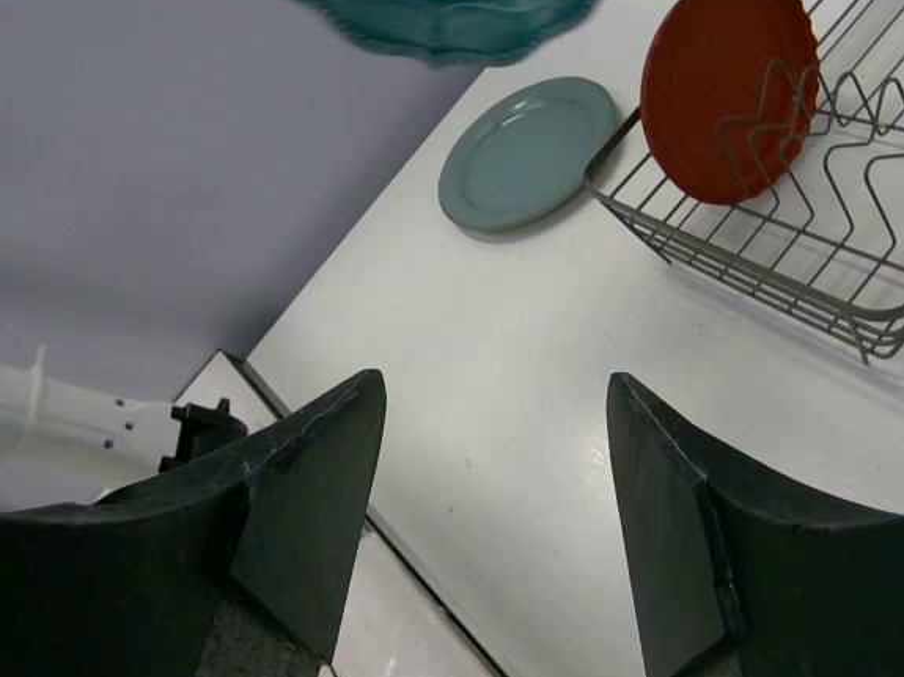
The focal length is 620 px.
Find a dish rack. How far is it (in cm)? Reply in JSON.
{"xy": [892, 193], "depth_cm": 45.4}
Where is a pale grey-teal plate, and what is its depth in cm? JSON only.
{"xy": [514, 165], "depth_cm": 69.2}
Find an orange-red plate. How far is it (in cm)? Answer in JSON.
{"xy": [731, 60], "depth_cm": 47.5}
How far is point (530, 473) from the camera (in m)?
0.486
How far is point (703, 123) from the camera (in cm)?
47.9
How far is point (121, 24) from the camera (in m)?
0.625
